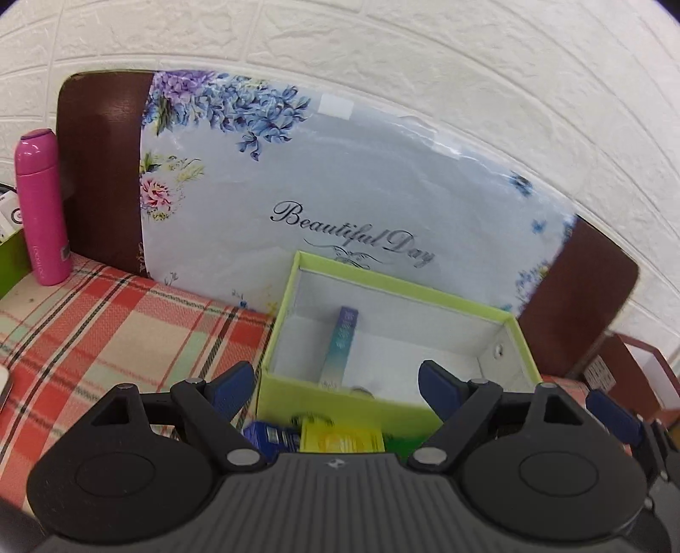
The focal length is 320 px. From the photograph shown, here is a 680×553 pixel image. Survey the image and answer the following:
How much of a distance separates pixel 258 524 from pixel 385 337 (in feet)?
1.179

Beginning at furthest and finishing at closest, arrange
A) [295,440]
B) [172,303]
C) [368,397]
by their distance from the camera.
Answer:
[172,303]
[295,440]
[368,397]

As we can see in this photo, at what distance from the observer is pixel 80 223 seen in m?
0.318

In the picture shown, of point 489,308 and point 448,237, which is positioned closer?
point 448,237

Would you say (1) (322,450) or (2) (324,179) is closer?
(1) (322,450)

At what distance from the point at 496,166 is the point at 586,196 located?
15.1cm

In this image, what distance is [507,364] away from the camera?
336 millimetres

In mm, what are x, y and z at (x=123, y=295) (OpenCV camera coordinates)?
(-254, 9, 319)

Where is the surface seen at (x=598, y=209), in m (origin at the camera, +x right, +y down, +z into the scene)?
(0.337, -0.101, 0.291)

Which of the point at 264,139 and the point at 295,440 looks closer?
the point at 295,440

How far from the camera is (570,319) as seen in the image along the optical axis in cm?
36.7

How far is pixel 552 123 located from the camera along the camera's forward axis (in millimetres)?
244

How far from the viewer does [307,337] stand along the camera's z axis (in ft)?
1.186

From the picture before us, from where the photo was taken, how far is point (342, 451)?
221 mm

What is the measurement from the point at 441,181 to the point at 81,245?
465 mm

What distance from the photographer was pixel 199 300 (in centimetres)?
35.9

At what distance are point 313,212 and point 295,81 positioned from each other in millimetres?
130

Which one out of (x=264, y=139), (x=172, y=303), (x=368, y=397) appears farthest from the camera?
(x=172, y=303)

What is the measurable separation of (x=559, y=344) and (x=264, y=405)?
0.438 metres

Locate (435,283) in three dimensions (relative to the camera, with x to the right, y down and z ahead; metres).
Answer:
(0.113, -0.006, 0.342)

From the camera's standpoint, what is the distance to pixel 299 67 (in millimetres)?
240

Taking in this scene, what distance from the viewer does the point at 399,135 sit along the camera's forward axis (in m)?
0.255

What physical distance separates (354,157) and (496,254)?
187mm
